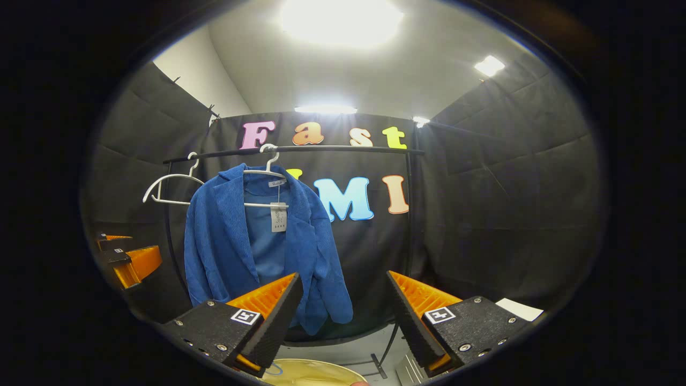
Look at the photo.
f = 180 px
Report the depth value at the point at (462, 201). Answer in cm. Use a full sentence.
The z-distance from the camera to the point at (462, 201) is 86.6 cm.

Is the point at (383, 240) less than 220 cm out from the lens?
Yes

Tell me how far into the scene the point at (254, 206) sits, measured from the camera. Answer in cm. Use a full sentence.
The point at (254, 206) lies at roughly 41.5 cm from the camera.

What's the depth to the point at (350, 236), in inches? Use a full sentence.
The point at (350, 236) is at a depth of 40.1 in.

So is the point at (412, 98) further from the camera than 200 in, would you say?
No

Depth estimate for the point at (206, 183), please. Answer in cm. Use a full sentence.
From the viewpoint of this photo, the point at (206, 183) is 29.5 cm away.

